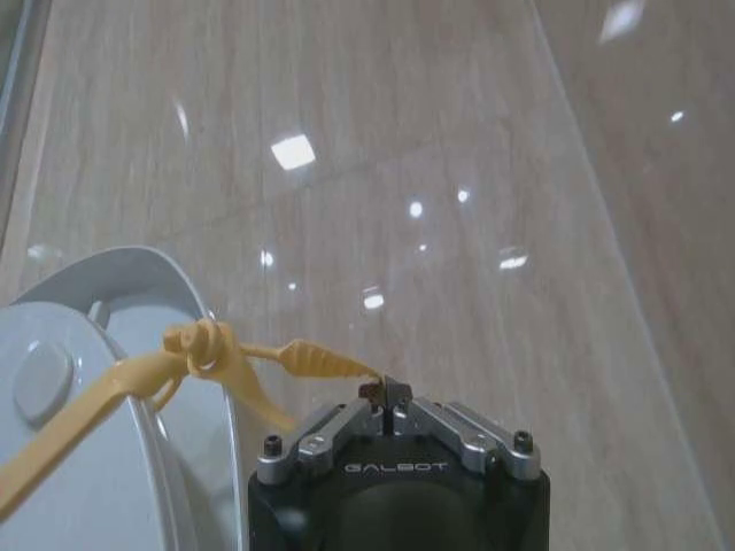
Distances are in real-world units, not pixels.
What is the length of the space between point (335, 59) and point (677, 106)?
0.512 metres

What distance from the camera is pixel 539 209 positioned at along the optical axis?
49.3 cm

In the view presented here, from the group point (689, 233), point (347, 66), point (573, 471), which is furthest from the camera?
point (347, 66)

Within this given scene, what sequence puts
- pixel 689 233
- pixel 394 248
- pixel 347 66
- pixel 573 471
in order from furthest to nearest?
pixel 347 66 → pixel 394 248 → pixel 573 471 → pixel 689 233

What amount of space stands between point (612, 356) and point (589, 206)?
148 mm

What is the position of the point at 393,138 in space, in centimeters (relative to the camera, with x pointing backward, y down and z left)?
(-59.0, -17.1, -3.5)

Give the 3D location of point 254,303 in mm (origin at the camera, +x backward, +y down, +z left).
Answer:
(-566, 25, 178)

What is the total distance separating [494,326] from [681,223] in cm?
20.2

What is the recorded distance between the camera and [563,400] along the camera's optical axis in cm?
42.1

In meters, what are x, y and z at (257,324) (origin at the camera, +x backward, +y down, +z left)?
(-0.552, 0.047, 0.169)

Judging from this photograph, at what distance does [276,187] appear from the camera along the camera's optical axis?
0.623 metres

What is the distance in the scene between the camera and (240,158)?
66.2 centimetres

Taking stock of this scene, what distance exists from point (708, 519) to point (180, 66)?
0.975 metres

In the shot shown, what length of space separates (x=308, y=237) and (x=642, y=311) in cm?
44.5

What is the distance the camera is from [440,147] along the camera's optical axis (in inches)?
22.12

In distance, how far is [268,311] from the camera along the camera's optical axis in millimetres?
556

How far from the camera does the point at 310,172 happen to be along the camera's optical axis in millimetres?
613

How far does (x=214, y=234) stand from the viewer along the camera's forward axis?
2.061ft

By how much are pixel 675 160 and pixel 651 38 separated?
0.339 ft

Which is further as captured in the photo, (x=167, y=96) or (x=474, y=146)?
(x=167, y=96)

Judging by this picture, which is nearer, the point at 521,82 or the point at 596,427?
the point at 596,427

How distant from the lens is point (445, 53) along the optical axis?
608mm

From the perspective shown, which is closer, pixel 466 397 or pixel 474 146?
pixel 466 397
